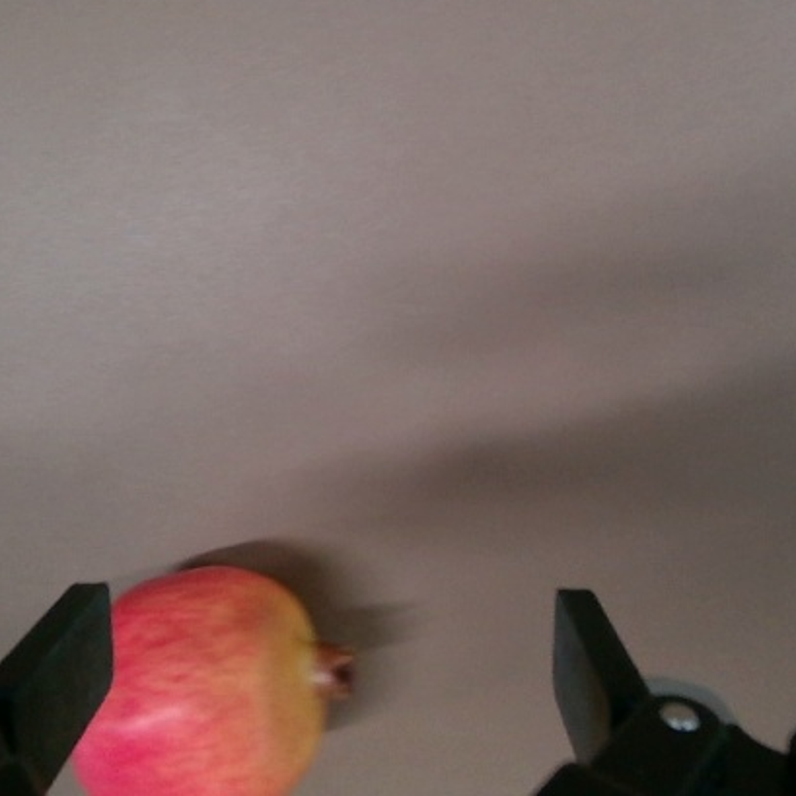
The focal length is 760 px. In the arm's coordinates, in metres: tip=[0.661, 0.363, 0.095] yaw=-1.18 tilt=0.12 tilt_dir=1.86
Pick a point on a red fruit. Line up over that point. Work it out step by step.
Red fruit: pixel (224, 680)
Going straight down, the gripper lands at: (387, 474)
Gap right in the image ~ -0.040 m
Gap up in the image ~ -0.042 m
Image right, in the arm's axes = (cos(yaw), sin(yaw)) = (cos(-1.18), sin(-1.18)) = (0.381, -0.925)
Image up, in the arm's axes = (-sin(yaw), cos(yaw)) = (0.925, 0.381)
Move = gap right * image right + gap up * image up = -0.040 * (0.381, -0.925) + (-0.042) * (0.925, 0.381) = (-0.054, 0.021) m
New position = tip + move = (0.661, 0.363) + (-0.054, 0.021) = (0.607, 0.384) m
Distance to move = sqrt((-0.054)**2 + 0.021**2) = 0.058 m
Already lined up (within 0.02 m)? 0.058 >= 0.02, so no
